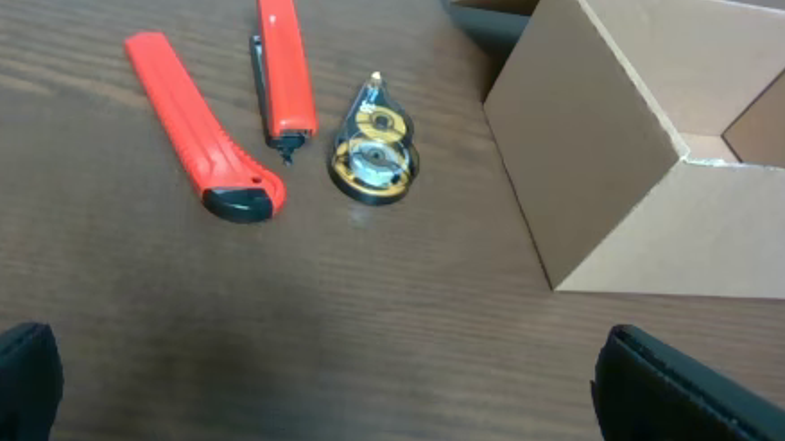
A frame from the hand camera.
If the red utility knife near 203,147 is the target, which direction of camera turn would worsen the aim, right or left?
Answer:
right
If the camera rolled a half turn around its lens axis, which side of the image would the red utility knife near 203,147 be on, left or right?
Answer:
right
